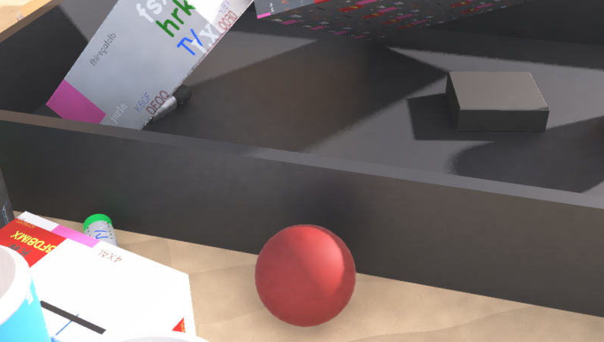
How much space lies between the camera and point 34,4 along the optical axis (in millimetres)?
731

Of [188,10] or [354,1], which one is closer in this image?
[188,10]

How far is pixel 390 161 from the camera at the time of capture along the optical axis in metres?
0.541

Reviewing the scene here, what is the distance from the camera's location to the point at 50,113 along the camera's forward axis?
606 millimetres

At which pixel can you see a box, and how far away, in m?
(495, 102), 0.574 m

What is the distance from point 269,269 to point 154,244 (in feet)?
0.387

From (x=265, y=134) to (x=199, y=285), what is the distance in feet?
0.578

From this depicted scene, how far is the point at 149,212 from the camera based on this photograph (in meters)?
0.462

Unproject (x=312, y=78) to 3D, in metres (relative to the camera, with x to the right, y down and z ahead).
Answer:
(0.009, -0.085, 0.657)

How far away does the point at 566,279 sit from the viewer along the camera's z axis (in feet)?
1.319

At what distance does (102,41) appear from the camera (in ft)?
1.525

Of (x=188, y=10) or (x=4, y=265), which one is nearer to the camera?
(x=4, y=265)

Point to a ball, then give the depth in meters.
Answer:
[305, 275], 0.371 meters

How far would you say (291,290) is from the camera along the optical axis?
0.372 meters

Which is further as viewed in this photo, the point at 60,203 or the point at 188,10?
the point at 60,203

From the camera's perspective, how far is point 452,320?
16.08 inches

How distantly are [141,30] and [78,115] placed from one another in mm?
93

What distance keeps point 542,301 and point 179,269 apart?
0.721ft

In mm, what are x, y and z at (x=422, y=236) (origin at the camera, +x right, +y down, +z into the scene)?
(70, 38, 413)
